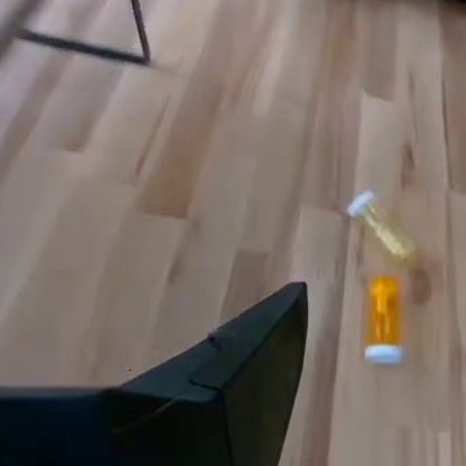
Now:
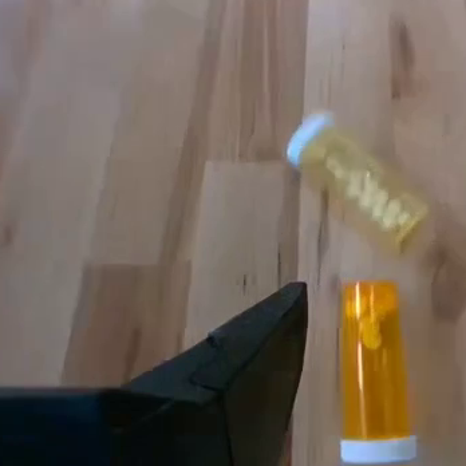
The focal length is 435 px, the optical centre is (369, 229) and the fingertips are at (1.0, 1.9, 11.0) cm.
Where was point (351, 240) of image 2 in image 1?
[374, 258]
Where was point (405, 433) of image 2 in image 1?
[398, 348]
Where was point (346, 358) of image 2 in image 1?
[369, 315]
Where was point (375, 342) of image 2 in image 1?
[384, 310]
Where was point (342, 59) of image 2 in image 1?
[375, 162]
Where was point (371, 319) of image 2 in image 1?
[383, 298]
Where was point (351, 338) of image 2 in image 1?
[373, 306]
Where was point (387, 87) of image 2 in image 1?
[398, 180]
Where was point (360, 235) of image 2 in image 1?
[380, 256]
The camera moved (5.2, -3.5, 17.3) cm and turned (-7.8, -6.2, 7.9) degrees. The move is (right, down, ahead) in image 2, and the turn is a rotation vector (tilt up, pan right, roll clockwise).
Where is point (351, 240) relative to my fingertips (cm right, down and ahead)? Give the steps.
In image 1: (374, 258)
Lens distortion: small
With the camera's turn undone = (374, 258) rotated by (7.8, 6.2, -7.9) degrees = (421, 195)
Shift in x = 421 - 351 = 70 px
Pixels from centre = 421 - 369 = 52 px
Depth = (focal length * move right - pixels from centre * move ahead) / shift = (435 * 5.2 - 52 * 17.3) / 70 = (2262 - 899.6) / 70 = 1362.4 / 70 = 19.5 cm
Right of the camera = (x - centre x) * depth / focal length = (351 - 369) * 19.5 / 435 = -0.8 cm
Down from the camera = (y - centre y) * depth / focal length = (240 - 229) * 19.5 / 435 = 0.5 cm
From the fingertips = (right, down, depth) - fingertips = (-0.8, 0.5, 19.5) - (1.0, 1.9, 11.0) = (-1.8, -1.4, 8.5) cm
Would closing now pinch that exact spot? no
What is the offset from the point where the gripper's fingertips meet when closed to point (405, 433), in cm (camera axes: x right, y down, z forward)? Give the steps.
In image 1: (398, 348)
Lens distortion: small
With the camera's turn undone = (398, 348) rotated by (7.8, 6.2, -7.9) degrees = (456, 279)
Shift in y = 279 - 433 = -154 px
Pixels from centre = 279 - 229 = 50 px
Depth = (focal length * move down - pixels from centre * move ahead) / shift = (435 * (-3.5) - 50 * 17.3) / (-154) = (-1522.5 - 865) / (-154) = -2387.5 / (-154) = 15.5 cm
Right of the camera = (x - centre x) * depth / focal length = (405 - 369) * 15.5 / 435 = 1.3 cm
Down from the camera = (y - centre y) * depth / focal length = (433 - 229) * 15.5 / 435 = 7.3 cm
From the fingertips = (right, down, depth) - fingertips = (1.3, 7.3, 15.5) - (1.0, 1.9, 11.0) = (0.3, 5.4, 4.5) cm
Would closing now pinch that exact spot? no
